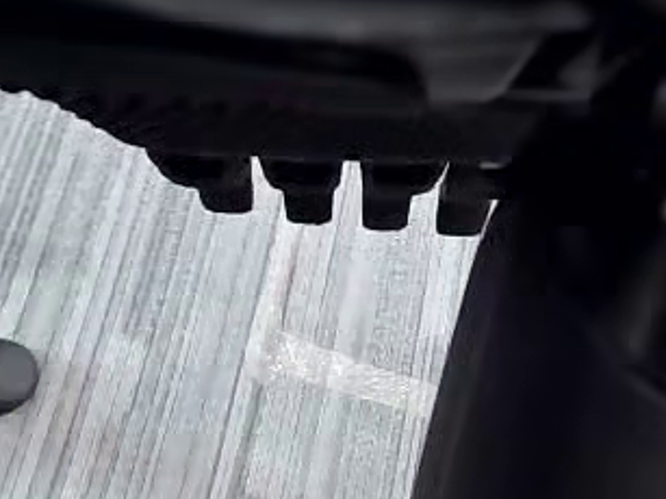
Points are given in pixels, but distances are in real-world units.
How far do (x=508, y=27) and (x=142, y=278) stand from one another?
55.9 centimetres

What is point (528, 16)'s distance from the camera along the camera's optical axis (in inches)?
1.86

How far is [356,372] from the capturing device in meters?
0.653

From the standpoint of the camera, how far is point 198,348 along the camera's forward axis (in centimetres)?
58.6

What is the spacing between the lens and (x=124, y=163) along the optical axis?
587 millimetres

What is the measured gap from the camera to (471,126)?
54mm

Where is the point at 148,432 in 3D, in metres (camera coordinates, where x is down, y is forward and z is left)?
(0.159, 0.554, 0.160)

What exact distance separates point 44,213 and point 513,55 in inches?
22.10

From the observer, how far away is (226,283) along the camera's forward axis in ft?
1.997

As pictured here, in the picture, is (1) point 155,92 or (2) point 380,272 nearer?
(1) point 155,92

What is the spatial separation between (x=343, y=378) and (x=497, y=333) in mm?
603

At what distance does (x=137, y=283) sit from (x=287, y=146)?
1.769ft

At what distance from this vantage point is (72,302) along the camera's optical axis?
0.547 meters

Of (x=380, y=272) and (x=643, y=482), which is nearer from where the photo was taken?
(x=643, y=482)

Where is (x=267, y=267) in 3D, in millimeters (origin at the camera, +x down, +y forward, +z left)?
(18, 629, 64)

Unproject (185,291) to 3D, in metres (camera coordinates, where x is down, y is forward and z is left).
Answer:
(0.039, 0.590, 0.134)

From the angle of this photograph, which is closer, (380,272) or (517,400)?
(517,400)

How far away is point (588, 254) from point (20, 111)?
0.590 m

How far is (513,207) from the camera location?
0.183 ft

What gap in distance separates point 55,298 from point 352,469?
32.1 cm

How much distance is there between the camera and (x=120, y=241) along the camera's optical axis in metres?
0.573
